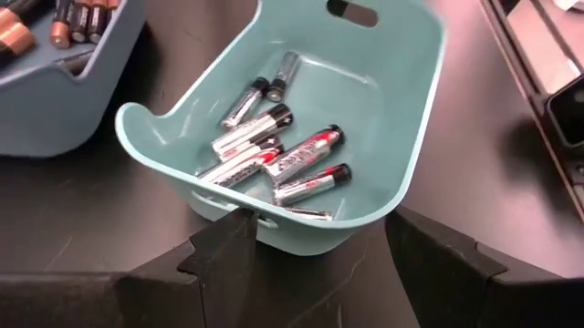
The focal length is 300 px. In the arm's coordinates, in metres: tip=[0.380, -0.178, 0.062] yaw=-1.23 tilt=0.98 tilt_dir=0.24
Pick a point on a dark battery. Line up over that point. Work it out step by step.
Dark battery: at (98, 15)
Spot straight below the gripper: (302, 257)
Error right in the picture: about -0.144 m
Error up in the picture: about 0.154 m
Picture right, in the arm's axes = (cos(yaw), sin(yaw)) = (cos(-1.23), sin(-1.23)) = (0.334, -0.942)
Picture up, in the arm's axes = (-sin(yaw), cos(yaw)) = (0.942, 0.334)
Move = error right * picture right + error up * picture up = -0.144 * (0.334, -0.942) + 0.154 * (0.942, 0.334) = (0.097, 0.187) m
New position = tip + move = (0.380, -0.178) + (0.097, 0.187) = (0.477, 0.009) m
Length of the move = sqrt(0.097^2 + 0.187^2) = 0.211 m
Lined up before the move (within 0.02 m)? 0.211 >= 0.02, so no
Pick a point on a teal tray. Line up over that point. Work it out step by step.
Teal tray: at (361, 87)
Spot straight below the gripper: (302, 257)
Error right in the picture: about 0.042 m
Error up in the picture: about 0.118 m
Picture right, in the arm's axes = (cos(yaw), sin(yaw)) = (cos(-1.23), sin(-1.23)) = (0.334, -0.942)
Picture up, in the arm's axes = (-sin(yaw), cos(yaw)) = (0.942, 0.334)
Move = error right * picture right + error up * picture up = 0.042 * (0.334, -0.942) + 0.118 * (0.942, 0.334) = (0.125, 0.000) m
New position = tip + move = (0.380, -0.178) + (0.125, 0.000) = (0.505, -0.178) m
Length of the move = sqrt(0.125^2 + 0.000^2) = 0.125 m
Lined up before the move (within 0.02 m)? 0.125 >= 0.02, so no
